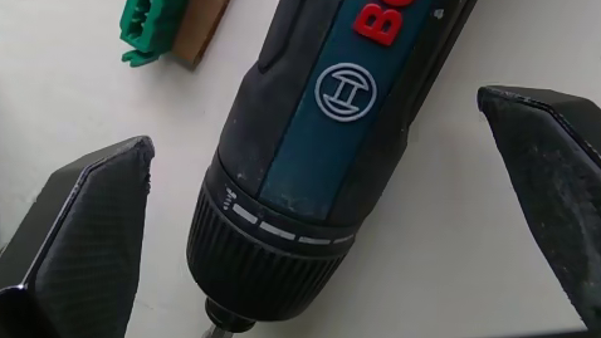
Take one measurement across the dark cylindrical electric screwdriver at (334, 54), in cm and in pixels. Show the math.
True size ≈ 3.4 cm
Endpoints: (273, 21), (422, 102)
Size in pixels = sqrt((422 - 273)^2 + (102 - 21)^2) = 170 px
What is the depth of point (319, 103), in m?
0.094
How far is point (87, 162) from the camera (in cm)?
8.8
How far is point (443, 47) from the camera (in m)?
0.092
